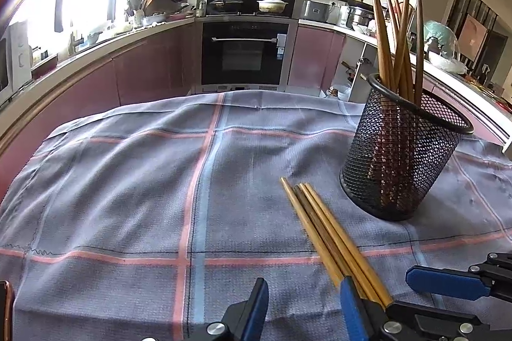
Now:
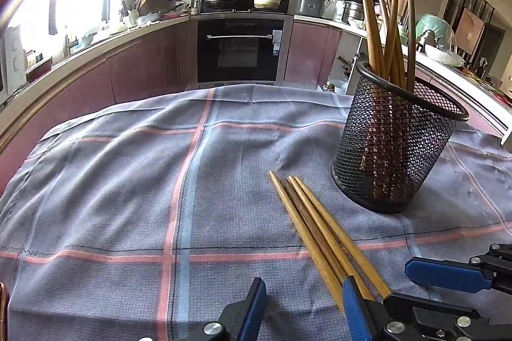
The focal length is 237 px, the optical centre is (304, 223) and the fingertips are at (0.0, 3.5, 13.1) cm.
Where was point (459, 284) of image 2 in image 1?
[459, 292]
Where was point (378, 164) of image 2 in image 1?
[386, 173]
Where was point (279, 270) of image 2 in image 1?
[291, 274]
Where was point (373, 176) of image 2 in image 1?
[380, 185]
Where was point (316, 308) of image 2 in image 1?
[327, 311]
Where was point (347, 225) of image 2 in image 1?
[356, 232]
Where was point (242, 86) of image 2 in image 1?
[251, 92]
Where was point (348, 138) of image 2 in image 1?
[357, 148]
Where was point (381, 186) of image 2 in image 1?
[388, 195]
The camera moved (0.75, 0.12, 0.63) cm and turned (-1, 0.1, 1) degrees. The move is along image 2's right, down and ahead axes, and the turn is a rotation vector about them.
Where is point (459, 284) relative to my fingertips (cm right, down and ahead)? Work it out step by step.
Same point in image 1: (459, 292)
Lens distortion: too large to triangulate
Depth ~ 12.3 cm
Right of the camera ~ 9.9 cm
Down from the camera ~ 3.9 cm
Offset = (right, down, depth) - fingertips = (9.9, 3.9, 12.3) - (0.0, 3.5, 13.1) = (9.9, 0.4, -0.8) cm
Is that point where the fingertips would close? no
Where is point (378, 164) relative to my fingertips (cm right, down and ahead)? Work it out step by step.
Same point in image 1: (386, 173)
Lens distortion: small
Without the rotation = (386, 173) rotated by (1, -0.1, -1) degrees = (385, 167)
Disparity in x = 385 - 378 = 7 px, too small to triangulate
Depth ~ 15.6 cm
Right of the camera ~ 5.2 cm
Down from the camera ~ -4.1 cm
Offset = (right, down, depth) - fingertips = (5.2, -4.1, 15.6) - (0.0, 3.5, 13.1) = (5.2, -7.6, 2.5) cm
Is that point where the fingertips would close? no
